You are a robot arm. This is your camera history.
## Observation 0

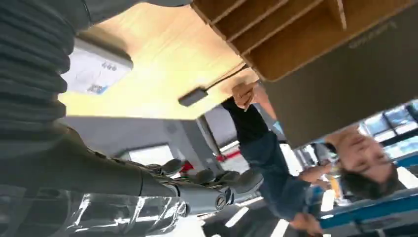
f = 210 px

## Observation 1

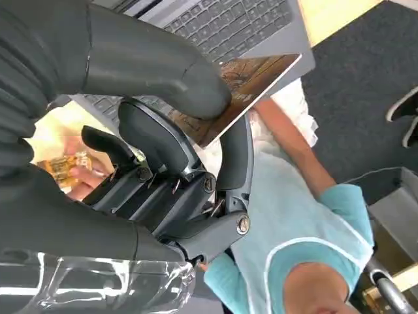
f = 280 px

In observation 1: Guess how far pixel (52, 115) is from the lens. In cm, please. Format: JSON {"answer_cm": 46.5}
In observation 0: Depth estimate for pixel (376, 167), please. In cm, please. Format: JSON {"answer_cm": 74.4}
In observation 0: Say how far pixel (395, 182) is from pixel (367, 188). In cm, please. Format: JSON {"answer_cm": 8.2}
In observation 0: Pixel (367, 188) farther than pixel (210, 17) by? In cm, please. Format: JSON {"answer_cm": 55.5}
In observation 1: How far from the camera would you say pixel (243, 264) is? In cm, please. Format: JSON {"answer_cm": 69.0}
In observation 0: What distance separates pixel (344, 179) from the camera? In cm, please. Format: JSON {"answer_cm": 81.8}
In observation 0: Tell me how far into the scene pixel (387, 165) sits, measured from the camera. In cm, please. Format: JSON {"answer_cm": 73.7}
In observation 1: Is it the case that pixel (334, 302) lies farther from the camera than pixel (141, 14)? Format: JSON {"answer": true}
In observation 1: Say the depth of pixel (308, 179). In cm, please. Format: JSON {"answer_cm": 72.6}
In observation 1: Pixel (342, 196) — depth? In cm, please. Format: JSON {"answer_cm": 66.4}
